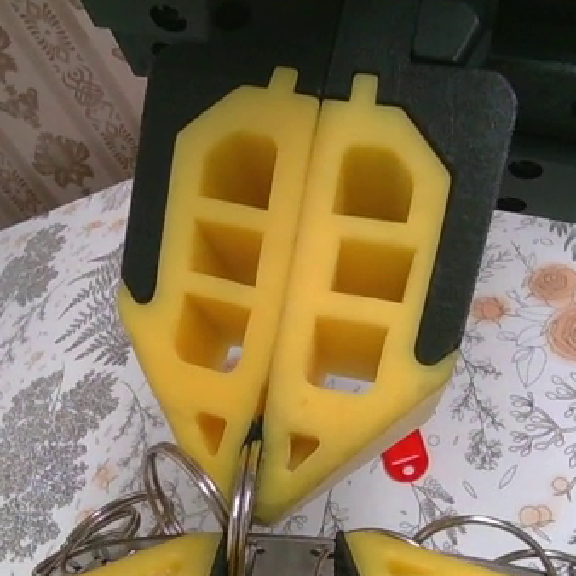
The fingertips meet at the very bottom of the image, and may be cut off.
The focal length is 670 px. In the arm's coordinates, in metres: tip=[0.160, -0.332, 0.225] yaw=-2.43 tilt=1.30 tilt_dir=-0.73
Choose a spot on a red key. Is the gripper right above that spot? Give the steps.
Red key: pixel (408, 459)
Spot straight below the gripper: (287, 562)
Offset right in the image ≈ -0.021 m (measured parallel to the ground, though from here the point appears right of the landing spot)
Offset up in the image ≈ 0.153 m
Image right, in the arm's axes = (cos(yaw), sin(yaw)) = (cos(-2.43), sin(-2.43)) = (-0.757, -0.653)
Image up, in the arm's axes = (-sin(yaw), cos(yaw)) = (0.653, -0.757)
Move = offset right * image right + offset up * image up = -0.021 * (-0.757, -0.653) + 0.153 * (0.653, -0.757) = (0.116, -0.102) m
Target = tip + move = (0.160, -0.332) + (0.116, -0.102) = (0.276, -0.434) m
Length of the move = sqrt(0.116^2 + (-0.102)^2) = 0.154 m
Lined up (within 0.02 m)? 0.154 >= 0.02, so no
